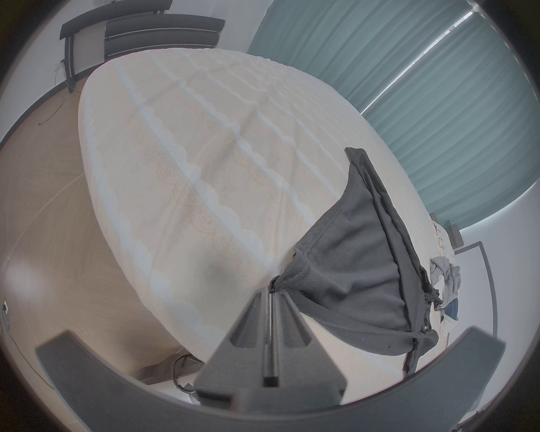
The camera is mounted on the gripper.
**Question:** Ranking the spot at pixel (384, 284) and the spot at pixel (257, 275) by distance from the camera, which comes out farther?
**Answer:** The spot at pixel (384, 284)

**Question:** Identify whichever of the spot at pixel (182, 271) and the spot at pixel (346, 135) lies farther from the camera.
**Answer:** The spot at pixel (346, 135)

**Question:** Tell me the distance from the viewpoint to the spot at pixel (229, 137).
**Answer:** ~15.4 cm

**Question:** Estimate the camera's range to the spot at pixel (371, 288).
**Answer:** ~16.3 cm

